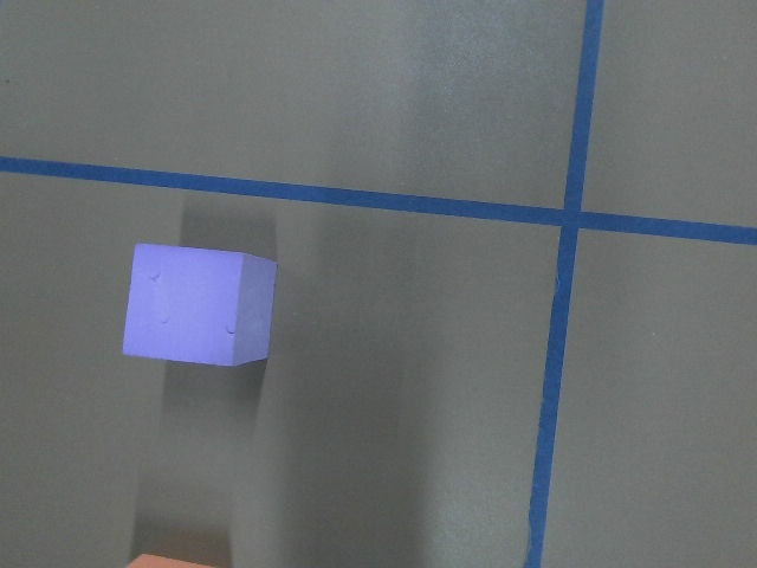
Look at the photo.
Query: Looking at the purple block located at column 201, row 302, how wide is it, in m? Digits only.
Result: 0.080
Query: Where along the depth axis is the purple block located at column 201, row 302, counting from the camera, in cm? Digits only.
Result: 28.6
